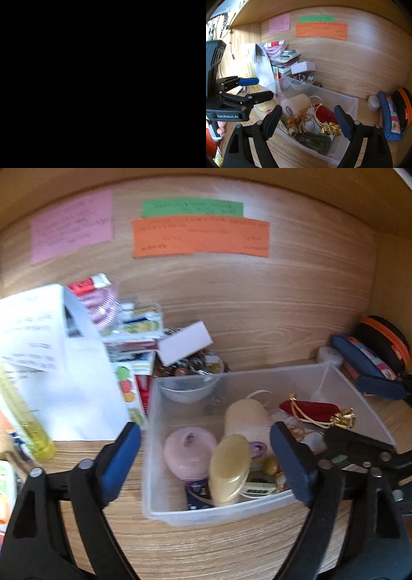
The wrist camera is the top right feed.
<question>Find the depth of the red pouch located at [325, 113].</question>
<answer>~6.5in.</answer>
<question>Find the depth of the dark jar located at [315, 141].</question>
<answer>~4.7in.</answer>
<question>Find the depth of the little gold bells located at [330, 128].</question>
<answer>~5.2in.</answer>
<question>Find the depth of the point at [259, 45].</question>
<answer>~7.7in.</answer>
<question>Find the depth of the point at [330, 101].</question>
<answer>~8.9in.</answer>
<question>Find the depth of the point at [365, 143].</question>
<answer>~5.3in.</answer>
